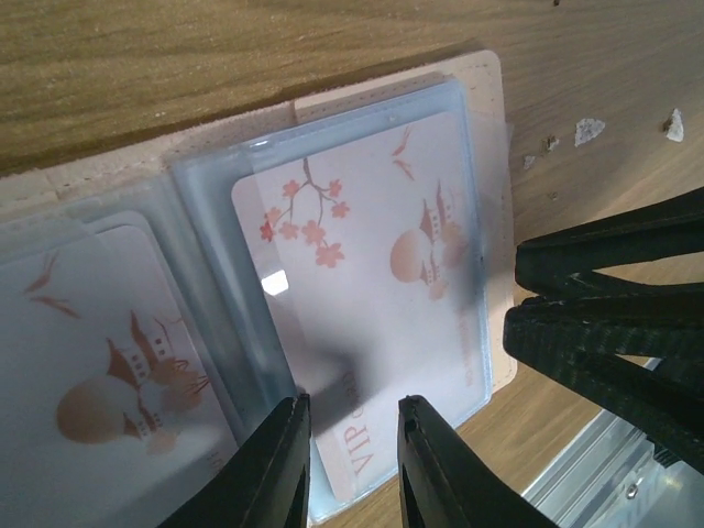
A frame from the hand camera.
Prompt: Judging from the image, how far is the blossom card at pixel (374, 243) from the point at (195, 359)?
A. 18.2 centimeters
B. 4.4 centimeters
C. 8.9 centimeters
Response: B

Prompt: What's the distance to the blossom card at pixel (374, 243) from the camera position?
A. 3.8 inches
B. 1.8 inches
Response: A

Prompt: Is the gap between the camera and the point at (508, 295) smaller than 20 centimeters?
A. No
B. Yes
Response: B

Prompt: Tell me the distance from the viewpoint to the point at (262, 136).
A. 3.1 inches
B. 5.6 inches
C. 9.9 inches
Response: A

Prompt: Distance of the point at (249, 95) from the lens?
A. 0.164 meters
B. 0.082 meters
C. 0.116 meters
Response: B

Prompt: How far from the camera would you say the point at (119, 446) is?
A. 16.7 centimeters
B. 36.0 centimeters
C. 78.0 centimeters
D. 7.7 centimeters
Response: D

